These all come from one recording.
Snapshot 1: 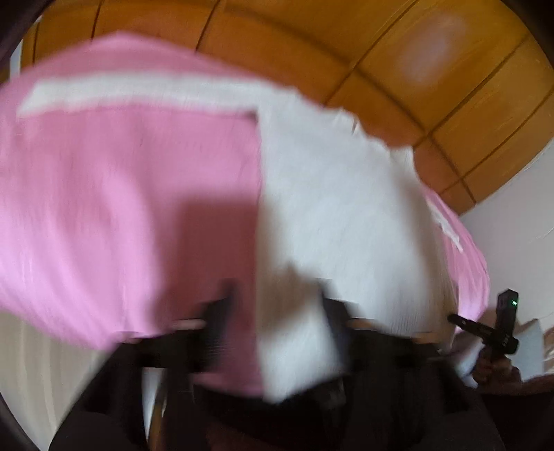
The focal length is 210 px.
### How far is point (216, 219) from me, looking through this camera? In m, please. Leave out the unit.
0.186

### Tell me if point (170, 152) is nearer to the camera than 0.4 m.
yes

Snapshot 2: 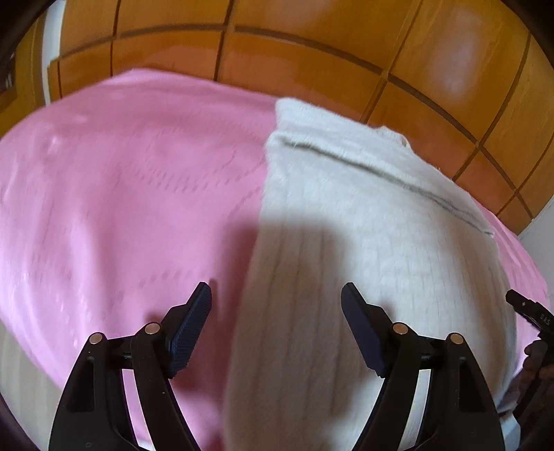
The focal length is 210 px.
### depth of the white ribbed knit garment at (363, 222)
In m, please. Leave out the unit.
0.192

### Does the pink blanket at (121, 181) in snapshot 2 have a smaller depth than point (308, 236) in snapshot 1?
yes

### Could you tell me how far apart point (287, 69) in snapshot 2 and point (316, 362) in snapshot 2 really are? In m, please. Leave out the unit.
0.545

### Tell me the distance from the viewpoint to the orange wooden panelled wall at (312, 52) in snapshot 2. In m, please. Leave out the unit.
0.362

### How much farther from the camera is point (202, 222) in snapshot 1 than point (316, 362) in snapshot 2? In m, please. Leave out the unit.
0.065

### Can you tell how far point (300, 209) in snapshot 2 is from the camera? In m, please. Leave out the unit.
0.186

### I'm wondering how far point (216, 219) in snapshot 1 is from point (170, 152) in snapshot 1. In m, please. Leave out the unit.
0.092

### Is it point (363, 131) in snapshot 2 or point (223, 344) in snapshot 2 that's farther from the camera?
point (363, 131) in snapshot 2

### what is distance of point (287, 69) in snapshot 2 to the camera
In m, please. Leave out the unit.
0.404

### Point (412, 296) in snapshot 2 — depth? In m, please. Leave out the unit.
0.150

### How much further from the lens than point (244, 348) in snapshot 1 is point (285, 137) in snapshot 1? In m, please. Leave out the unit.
0.153

